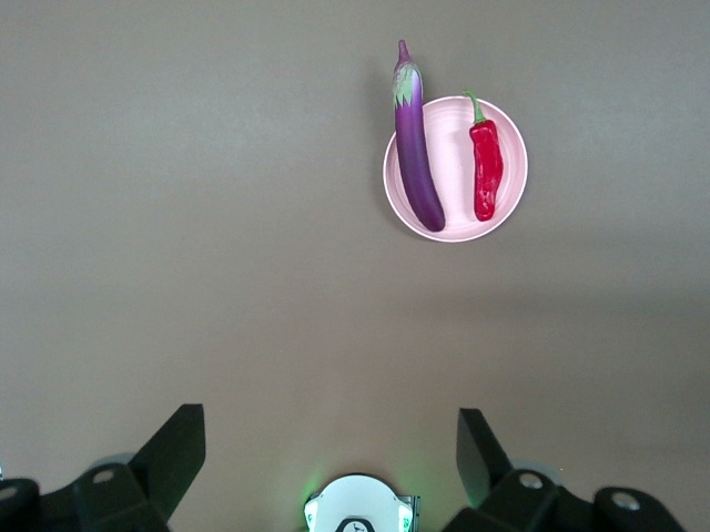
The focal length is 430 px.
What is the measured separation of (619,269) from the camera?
25.11 inches

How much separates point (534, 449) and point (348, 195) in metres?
0.517

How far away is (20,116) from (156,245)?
0.268 metres

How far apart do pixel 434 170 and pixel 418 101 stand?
0.107 metres

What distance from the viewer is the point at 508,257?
643 millimetres

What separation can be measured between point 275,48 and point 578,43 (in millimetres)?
412

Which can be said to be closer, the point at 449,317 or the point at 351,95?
the point at 351,95

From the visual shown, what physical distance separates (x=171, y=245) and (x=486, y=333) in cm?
50.9

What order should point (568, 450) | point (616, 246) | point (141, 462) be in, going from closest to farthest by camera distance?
1. point (141, 462)
2. point (616, 246)
3. point (568, 450)

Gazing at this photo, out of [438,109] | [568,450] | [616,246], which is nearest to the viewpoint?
[438,109]

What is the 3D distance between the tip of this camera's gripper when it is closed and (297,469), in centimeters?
65.4

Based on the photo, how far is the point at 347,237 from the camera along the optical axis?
0.649 m

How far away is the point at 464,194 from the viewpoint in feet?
2.030

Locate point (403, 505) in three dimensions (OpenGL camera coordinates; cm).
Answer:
(7.8, -41.0, -74.4)

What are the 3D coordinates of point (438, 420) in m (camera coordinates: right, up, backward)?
(0.133, -0.248, -0.709)

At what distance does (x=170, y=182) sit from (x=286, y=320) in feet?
0.901

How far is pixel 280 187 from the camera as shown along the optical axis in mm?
637

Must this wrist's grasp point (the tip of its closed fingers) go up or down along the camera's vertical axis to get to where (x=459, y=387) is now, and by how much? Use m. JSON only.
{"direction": "down", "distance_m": 0.126}

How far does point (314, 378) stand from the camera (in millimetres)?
704

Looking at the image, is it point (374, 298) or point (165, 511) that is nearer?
point (165, 511)

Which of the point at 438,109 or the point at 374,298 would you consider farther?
the point at 374,298

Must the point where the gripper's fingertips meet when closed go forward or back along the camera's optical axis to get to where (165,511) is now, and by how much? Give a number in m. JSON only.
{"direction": "back", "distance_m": 0.040}

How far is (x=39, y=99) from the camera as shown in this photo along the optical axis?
2.048ft

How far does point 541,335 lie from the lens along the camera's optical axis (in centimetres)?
66.7

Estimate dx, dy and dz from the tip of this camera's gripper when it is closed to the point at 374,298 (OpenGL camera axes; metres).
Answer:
(0.035, 0.019, -0.504)

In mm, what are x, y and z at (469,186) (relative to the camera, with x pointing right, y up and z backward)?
(160, 121, -616)

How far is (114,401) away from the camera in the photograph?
73.3 centimetres
